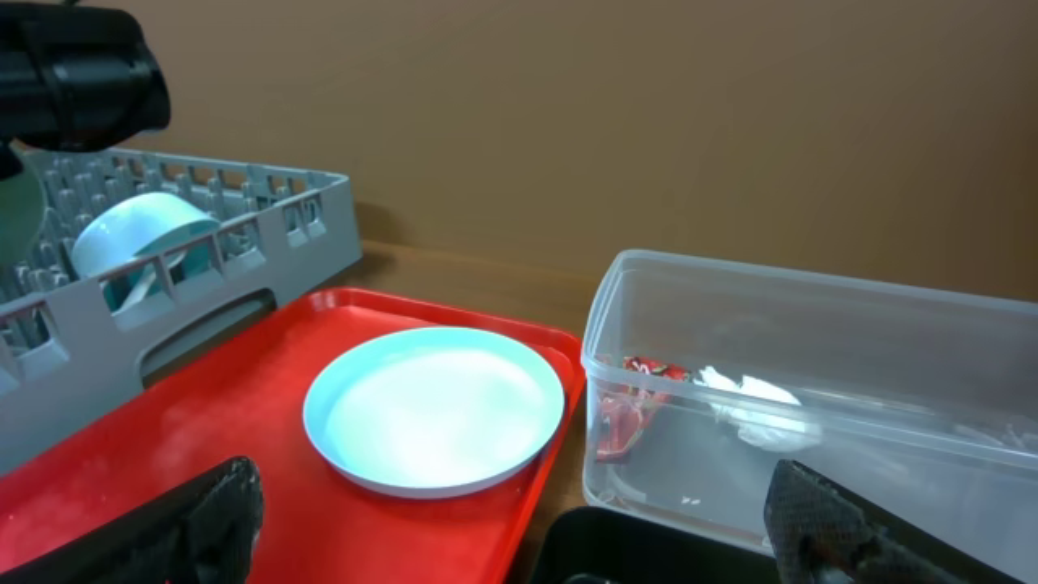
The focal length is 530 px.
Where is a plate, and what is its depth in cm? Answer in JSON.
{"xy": [433, 406], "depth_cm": 39.6}
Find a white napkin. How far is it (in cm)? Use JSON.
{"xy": [780, 435], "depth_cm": 25.6}
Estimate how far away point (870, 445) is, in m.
0.244
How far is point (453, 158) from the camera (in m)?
0.633
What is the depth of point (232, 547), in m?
0.086
